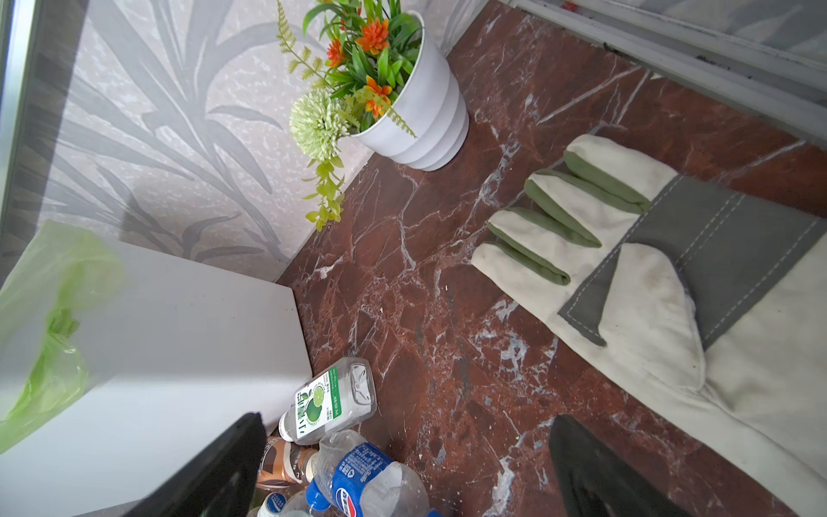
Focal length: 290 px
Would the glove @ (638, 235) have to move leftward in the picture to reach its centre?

Yes

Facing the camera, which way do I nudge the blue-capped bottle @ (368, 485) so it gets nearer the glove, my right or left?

Left

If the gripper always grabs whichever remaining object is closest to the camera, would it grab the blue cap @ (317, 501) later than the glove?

Yes

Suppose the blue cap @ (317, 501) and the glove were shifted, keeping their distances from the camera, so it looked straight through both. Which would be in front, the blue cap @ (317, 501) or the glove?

The glove

